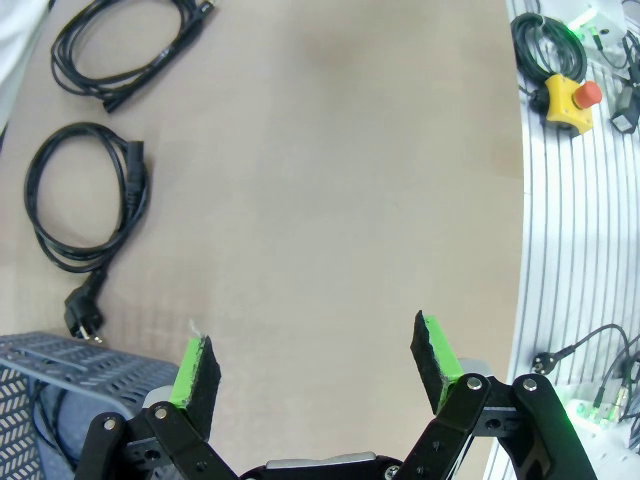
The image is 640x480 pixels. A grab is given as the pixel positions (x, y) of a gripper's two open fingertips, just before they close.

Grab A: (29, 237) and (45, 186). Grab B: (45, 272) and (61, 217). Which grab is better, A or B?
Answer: B

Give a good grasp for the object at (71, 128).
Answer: [[61, 277], [67, 230]]

